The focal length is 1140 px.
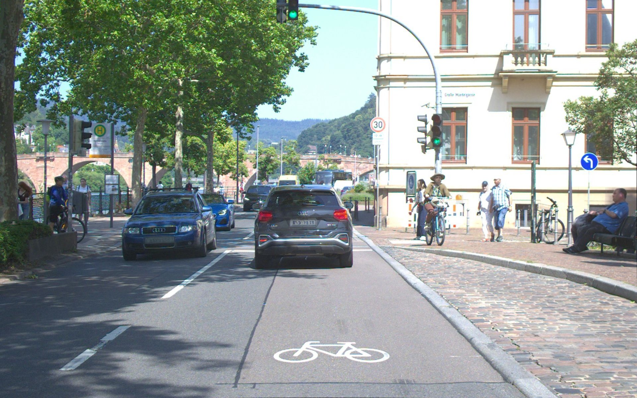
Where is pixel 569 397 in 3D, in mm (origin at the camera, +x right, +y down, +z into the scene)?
(1768, 1407, 7945)

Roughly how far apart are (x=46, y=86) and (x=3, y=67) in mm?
25725

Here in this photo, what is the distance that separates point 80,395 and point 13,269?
43.5 ft

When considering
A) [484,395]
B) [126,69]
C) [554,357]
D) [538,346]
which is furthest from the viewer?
[126,69]

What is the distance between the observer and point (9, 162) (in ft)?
81.8

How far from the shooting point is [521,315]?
41.7ft

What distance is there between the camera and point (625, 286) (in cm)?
1472

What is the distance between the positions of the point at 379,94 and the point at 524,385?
34448 mm

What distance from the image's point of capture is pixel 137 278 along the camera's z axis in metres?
18.9

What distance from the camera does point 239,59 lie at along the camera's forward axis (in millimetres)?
46955

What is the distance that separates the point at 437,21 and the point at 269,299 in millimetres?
29288

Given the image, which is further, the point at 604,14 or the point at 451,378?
the point at 604,14

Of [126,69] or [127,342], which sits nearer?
[127,342]

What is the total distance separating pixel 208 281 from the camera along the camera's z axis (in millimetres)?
17789

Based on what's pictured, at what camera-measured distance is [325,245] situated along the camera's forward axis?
1957 cm

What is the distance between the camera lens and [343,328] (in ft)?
39.0

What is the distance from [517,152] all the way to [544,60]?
3.50 m

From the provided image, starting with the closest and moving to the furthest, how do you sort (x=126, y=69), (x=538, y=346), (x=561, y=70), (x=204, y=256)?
(x=538, y=346), (x=204, y=256), (x=561, y=70), (x=126, y=69)

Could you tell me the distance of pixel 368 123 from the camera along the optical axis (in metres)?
42.8

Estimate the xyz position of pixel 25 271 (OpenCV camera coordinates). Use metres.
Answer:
(-5.40, 1.41, 21.06)

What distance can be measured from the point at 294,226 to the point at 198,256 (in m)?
5.80

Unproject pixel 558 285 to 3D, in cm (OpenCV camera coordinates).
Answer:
(346, 128, 1620)

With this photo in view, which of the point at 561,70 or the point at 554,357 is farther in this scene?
the point at 561,70
